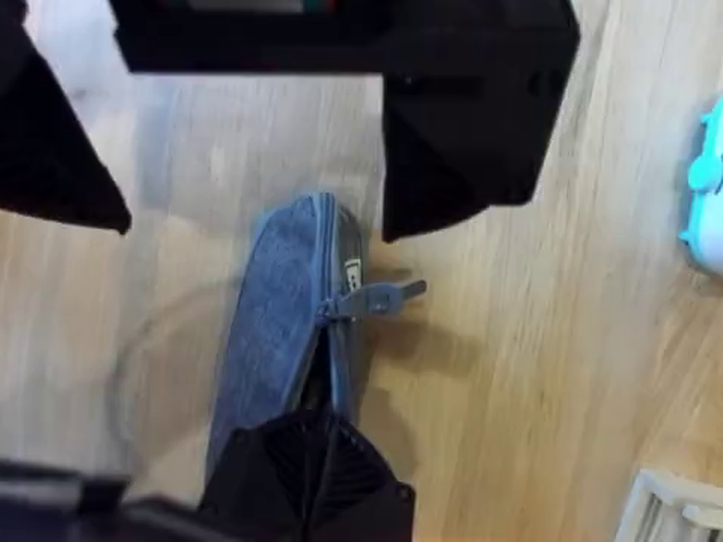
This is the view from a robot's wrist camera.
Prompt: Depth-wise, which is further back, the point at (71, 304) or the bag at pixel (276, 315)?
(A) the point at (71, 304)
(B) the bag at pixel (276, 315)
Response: (A) the point at (71, 304)

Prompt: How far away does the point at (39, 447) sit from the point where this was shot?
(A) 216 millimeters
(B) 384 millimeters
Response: (B) 384 millimeters

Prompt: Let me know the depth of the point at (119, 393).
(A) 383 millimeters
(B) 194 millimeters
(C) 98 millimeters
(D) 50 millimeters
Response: (A) 383 millimeters

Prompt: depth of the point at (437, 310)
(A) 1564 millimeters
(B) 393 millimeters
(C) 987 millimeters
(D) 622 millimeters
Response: (B) 393 millimeters

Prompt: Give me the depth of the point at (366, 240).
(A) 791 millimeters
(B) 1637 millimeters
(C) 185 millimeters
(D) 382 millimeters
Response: (D) 382 millimeters

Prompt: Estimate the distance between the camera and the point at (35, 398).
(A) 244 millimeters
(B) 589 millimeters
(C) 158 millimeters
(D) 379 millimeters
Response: (D) 379 millimeters

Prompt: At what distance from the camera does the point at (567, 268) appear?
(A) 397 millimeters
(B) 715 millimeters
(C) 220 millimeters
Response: (A) 397 millimeters

